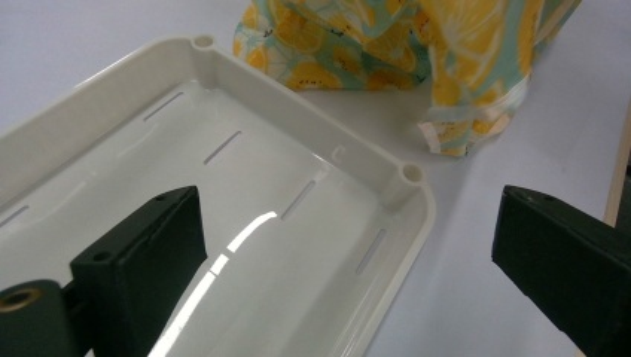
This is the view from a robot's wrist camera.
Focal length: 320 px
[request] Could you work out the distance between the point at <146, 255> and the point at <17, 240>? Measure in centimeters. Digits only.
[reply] 16.6
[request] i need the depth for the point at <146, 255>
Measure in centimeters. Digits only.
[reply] 6.6
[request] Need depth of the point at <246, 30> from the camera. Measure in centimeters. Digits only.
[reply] 24.7
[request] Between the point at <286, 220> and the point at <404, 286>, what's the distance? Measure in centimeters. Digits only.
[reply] 8.0
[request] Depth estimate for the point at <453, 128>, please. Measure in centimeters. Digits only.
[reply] 19.7
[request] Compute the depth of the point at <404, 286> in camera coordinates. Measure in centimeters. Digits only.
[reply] 19.0
